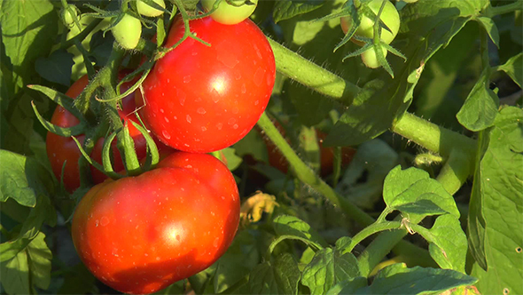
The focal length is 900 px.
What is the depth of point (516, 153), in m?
0.50
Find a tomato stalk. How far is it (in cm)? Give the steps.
Position in the image: (350, 91)
Opposite edges: (269, 41), (472, 153)
Apparent size = √((472 − 269)² + (153 − 41)²) = 232 px
Actual size ≈ 13.7 cm
Depth = focal length × actual size ÷ apparent size = 900 × 13.7 ÷ 232 = 53.1 cm
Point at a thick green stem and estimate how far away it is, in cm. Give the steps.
Position in the image: (312, 75)
Opposite edges: (269, 42), (354, 97)
Apparent size = √((354 − 269)² + (97 − 42)²) = 101 px
Actual size ≈ 5.9 cm
Depth = focal length × actual size ÷ apparent size = 900 × 5.9 ÷ 101 = 52.6 cm
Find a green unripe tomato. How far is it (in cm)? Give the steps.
Position in the image: (128, 31)
Opposite edges: (125, 48), (129, 14)
Apparent size = √((129 − 125)² + (48 − 14)²) = 34 px
Actual size ≈ 1.6 cm
Depth = focal length × actual size ÷ apparent size = 900 × 1.6 ÷ 34 = 42.4 cm
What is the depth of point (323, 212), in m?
0.65
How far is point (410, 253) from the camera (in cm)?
56.6
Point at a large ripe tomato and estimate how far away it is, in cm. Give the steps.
Position in the image: (209, 86)
Opposite edges: (160, 139), (261, 31)
Apparent size = √((261 − 160)² + (139 − 31)²) = 148 px
Actual size ≈ 7.4 cm
Depth = focal length × actual size ÷ apparent size = 900 × 7.4 ÷ 148 = 45.0 cm
